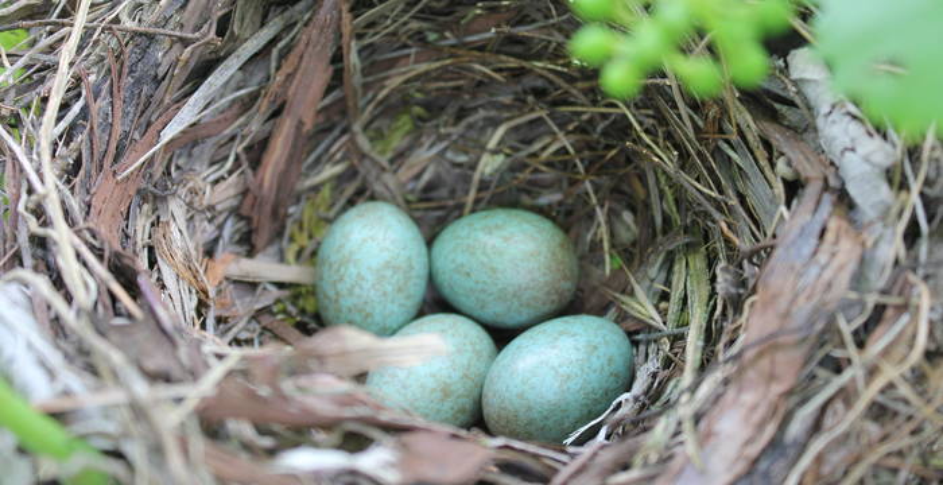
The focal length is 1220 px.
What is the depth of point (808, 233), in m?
0.18
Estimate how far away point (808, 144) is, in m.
0.19
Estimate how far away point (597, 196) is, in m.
0.24
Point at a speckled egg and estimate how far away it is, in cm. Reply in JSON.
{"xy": [505, 267], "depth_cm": 22.8}
